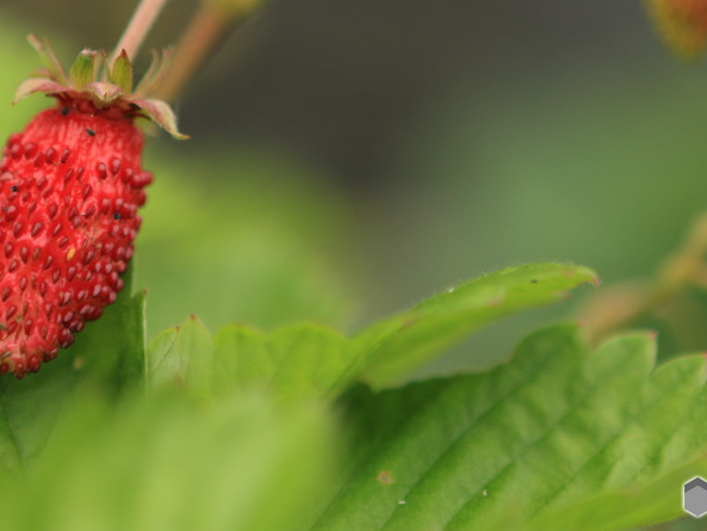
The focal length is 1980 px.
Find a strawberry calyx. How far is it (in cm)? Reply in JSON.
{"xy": [101, 85], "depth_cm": 11.9}
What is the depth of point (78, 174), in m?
0.12
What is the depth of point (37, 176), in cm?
11.6
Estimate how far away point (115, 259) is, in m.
0.12
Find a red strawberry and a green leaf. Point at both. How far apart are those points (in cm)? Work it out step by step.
Red strawberry: at (55, 220), depth ≈ 11.5 cm
Green leaf: at (338, 351), depth ≈ 10.9 cm
Offset across the image ≈ 1.8 cm
Depth offset = 11.5 - 10.9 = 0.6 cm
Straight-line distance = √(offset across the image² + depth offset²) = √(1.8² + 0.6²) = 1.9 cm
